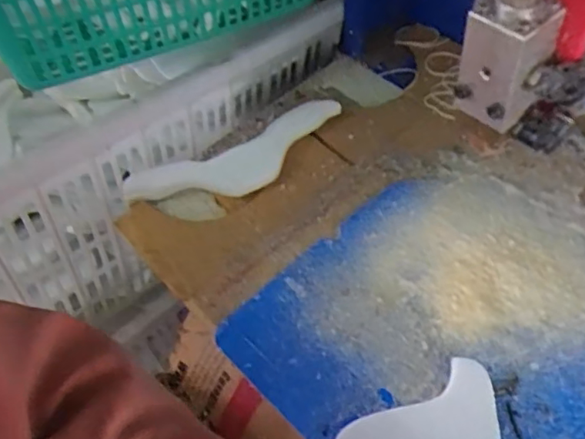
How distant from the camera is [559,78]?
0.301 m

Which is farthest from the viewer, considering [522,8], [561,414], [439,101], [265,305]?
[439,101]

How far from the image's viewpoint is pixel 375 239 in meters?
0.593

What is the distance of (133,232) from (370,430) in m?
0.313

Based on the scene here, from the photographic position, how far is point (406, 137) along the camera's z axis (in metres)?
0.682

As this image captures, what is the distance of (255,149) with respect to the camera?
0.654 m

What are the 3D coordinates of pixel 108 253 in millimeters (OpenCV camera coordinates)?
(-237, 43, 755)

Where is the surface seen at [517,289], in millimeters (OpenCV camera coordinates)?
(209, 65, 545)

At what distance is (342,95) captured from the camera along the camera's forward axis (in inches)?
29.09

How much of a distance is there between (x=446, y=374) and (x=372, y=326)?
0.076 meters

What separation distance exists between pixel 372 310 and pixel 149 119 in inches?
12.22

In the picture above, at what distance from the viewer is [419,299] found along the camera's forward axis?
550mm

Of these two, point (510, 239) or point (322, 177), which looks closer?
point (510, 239)

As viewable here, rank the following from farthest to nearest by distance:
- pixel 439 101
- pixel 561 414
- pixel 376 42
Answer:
1. pixel 376 42
2. pixel 439 101
3. pixel 561 414

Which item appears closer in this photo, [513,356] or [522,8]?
[522,8]

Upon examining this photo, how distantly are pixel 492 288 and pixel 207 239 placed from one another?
0.937 feet

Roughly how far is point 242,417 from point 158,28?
1.315ft

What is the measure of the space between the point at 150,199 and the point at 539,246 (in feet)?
1.350

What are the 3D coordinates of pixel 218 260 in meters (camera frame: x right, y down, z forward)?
(-0.074, 0.042, 0.593)

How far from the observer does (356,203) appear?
62.9 cm

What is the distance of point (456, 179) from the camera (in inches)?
24.92

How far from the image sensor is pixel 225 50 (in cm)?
68.0
